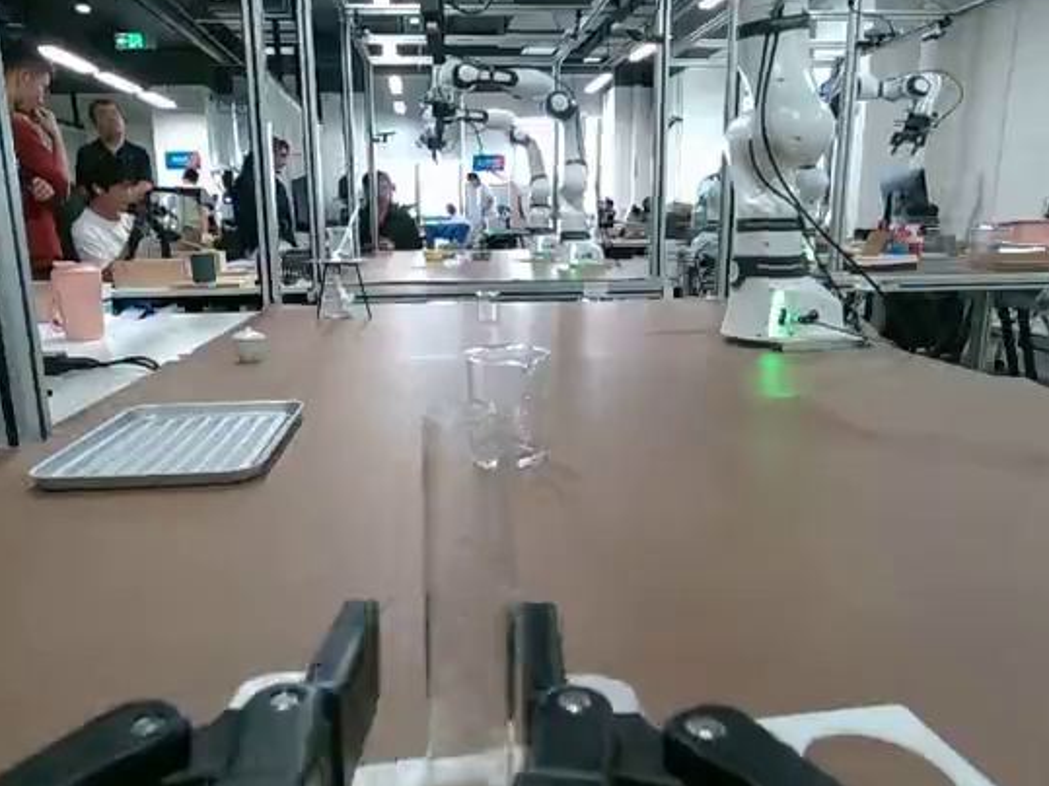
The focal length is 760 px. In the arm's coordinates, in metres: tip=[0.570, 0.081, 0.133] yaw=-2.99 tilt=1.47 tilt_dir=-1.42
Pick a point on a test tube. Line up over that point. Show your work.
Test tube: pixel (464, 600)
Going straight down, the gripper lands at: (452, 638)
Offset right in the image ≈ 0.005 m
Offset up in the image ≈ -0.022 m (as if seen from straight overhead; perspective puts the point's pixel above the landing spot)
Image right, in the arm's axes = (cos(yaw), sin(yaw)) = (cos(-2.99), sin(-2.99)) = (-0.989, -0.151)
Image up, in the arm's axes = (-sin(yaw), cos(yaw)) = (0.151, -0.989)
Move = offset right · image right + offset up · image up = 0.005 · (-0.989, -0.151) + (-0.022) · (0.151, -0.989) = (-0.008, 0.021) m
Goal = tip + move = (0.570, 0.081) + (-0.008, 0.021) = (0.562, 0.102) m
Distance to move = √((-0.008)² + 0.021²) = 0.022 m
Lined up to begin with (within 0.02 m)? 0.022 ≥ 0.02, so no
